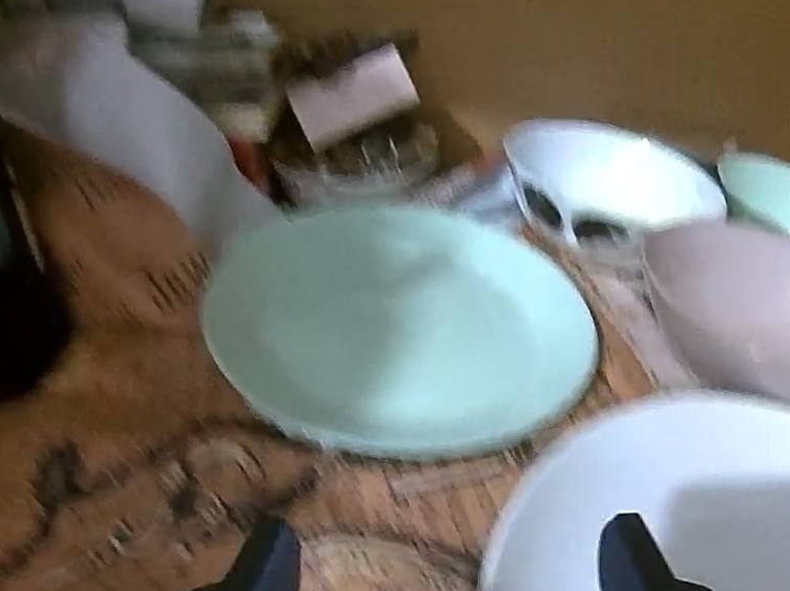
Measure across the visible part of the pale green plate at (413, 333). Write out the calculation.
Physical size ≈ 18.0 cm
Opposite edges: (204, 332), (596, 332)
Apparent size = 596 - 204 = 392 px
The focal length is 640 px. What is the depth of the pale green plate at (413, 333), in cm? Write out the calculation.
Distance = focal length * physical size / apparent size = 640 * 18.0 / 392 = 29.4 cm
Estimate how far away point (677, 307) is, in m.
0.244
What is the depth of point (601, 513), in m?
0.196
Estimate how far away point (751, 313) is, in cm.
32.7
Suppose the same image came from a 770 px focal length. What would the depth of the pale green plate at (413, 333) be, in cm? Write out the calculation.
Distance = focal length * physical size / apparent size = 770 * 18.0 / 392 = 35.4 cm
